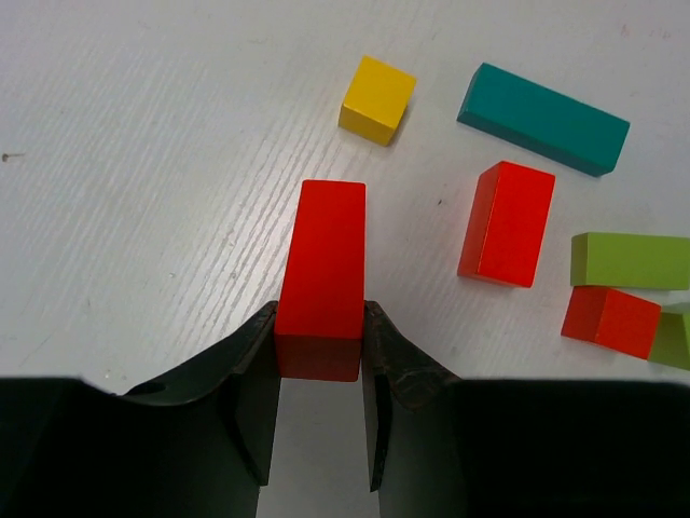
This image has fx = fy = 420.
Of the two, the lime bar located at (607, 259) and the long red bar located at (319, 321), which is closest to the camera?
the long red bar
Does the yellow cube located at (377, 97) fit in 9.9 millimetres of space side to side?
no
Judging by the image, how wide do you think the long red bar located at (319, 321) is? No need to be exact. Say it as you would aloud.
twenty-five millimetres
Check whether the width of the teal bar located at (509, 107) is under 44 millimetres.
yes
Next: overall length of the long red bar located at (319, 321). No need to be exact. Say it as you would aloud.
seventy-three millimetres
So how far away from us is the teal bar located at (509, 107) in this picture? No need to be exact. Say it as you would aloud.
one hundred ninety-two millimetres
